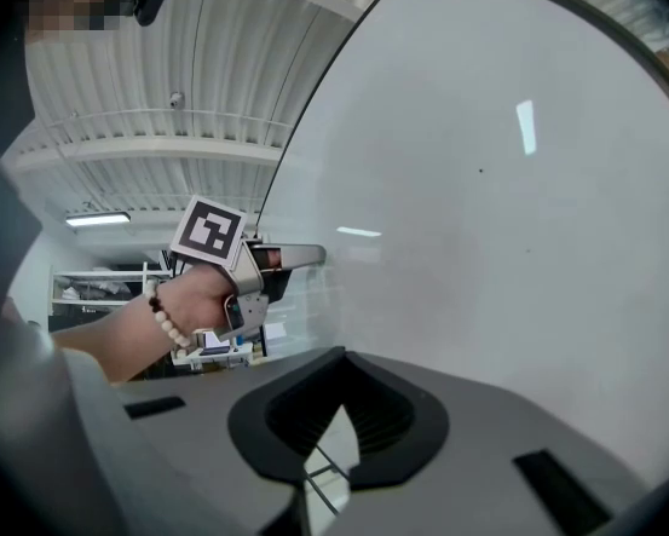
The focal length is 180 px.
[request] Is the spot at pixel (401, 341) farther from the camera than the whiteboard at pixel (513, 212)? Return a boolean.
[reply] True
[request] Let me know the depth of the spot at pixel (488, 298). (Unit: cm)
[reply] 10.2
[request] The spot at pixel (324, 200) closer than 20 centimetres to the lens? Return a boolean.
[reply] False
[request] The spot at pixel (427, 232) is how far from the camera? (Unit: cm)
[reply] 14.1
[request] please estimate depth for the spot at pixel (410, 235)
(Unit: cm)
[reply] 15.7
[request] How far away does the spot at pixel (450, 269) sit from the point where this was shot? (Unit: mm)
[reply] 126
